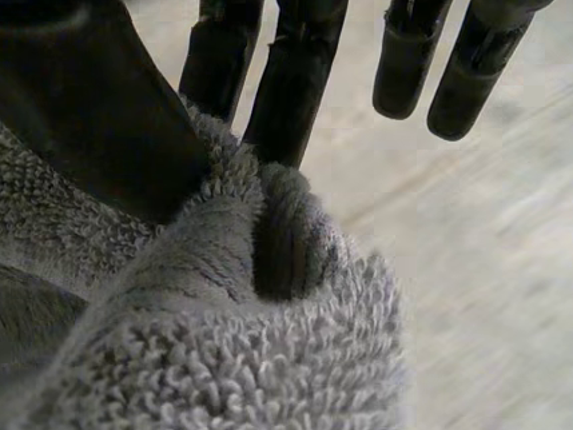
- the spot at column 385, row 122 depth (from camera): 81.7 cm
- the spot at column 409, row 239 compared to the spot at column 516, row 84, nearer: the spot at column 409, row 239
- the spot at column 521, row 218 z-depth: 74.4 cm
- distance camera to the spot at column 450, row 367: 61.9 cm
- camera range to the spot at column 438, row 253: 70.3 cm
